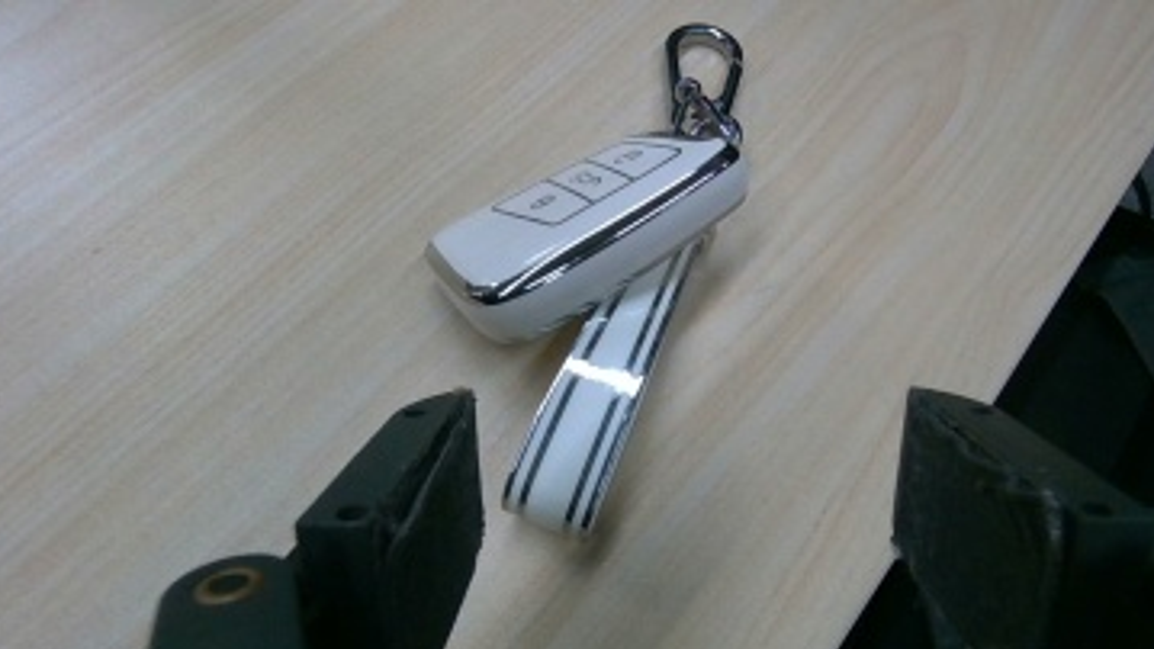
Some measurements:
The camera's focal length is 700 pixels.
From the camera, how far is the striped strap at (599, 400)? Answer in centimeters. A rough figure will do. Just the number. 14
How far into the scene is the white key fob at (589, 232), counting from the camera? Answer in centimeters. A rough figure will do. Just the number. 14
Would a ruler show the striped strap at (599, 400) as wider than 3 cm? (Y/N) N.
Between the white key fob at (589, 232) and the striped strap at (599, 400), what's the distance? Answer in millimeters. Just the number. 33
